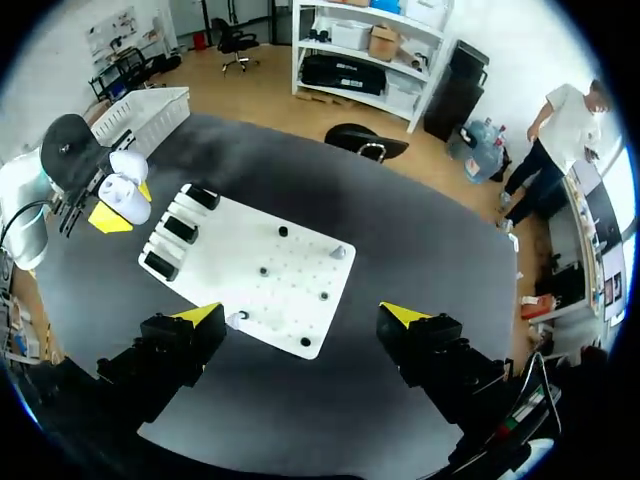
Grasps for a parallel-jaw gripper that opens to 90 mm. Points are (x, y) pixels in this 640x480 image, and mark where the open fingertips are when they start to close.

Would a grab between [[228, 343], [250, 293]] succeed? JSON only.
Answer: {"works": true}

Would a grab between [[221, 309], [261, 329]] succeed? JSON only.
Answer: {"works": true}

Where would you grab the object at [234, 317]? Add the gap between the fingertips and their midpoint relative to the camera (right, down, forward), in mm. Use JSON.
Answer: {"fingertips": [[228, 312], [253, 325]], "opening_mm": 35, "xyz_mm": [-80, 102, 228]}

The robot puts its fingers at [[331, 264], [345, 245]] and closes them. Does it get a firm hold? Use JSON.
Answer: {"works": true}

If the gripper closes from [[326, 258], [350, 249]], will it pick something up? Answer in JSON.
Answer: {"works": true}

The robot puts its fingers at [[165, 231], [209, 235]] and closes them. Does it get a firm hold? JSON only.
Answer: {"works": true}

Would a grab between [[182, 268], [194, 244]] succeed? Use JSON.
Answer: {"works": false, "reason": "finger_hits_object"}

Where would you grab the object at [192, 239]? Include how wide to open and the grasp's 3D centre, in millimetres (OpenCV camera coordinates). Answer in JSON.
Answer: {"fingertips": [[178, 246], [193, 221]], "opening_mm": 43, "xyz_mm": [-177, 2, 271]}

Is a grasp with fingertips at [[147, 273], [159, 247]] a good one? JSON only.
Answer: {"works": true}

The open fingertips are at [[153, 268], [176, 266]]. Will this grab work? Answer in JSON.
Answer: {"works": false, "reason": "too_narrow"}

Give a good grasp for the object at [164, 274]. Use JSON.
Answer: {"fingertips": [[157, 280], [171, 254]]}

